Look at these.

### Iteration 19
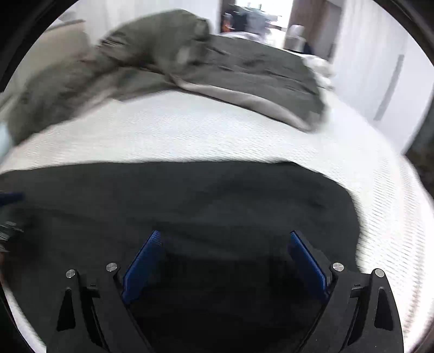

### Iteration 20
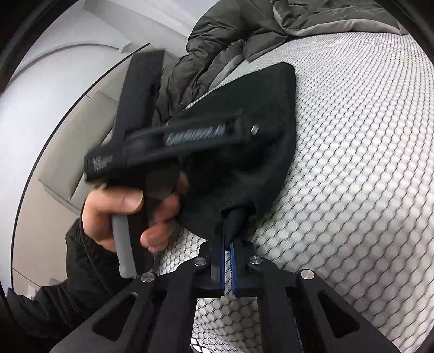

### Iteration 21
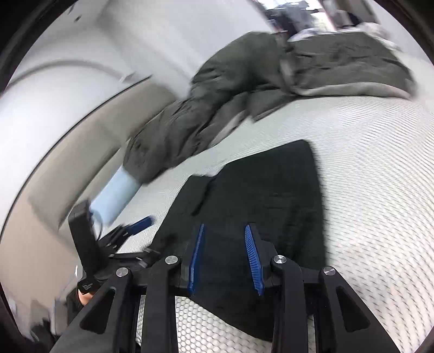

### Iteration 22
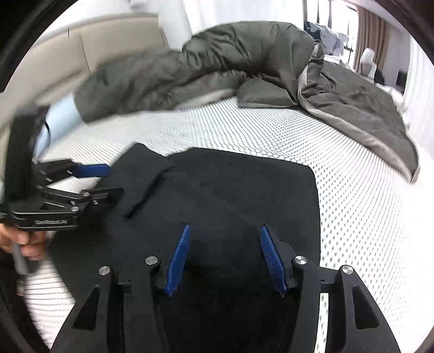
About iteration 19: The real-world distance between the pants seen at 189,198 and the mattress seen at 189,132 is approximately 0.17 m.
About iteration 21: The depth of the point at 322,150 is 0.29 m.
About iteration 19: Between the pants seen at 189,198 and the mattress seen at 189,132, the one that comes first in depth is the pants.
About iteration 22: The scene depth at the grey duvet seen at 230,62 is 0.47 m.
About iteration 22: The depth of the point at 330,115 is 0.38 m.
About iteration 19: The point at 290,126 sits 0.33 m from the camera.
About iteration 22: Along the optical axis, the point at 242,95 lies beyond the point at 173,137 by 0.10 m.
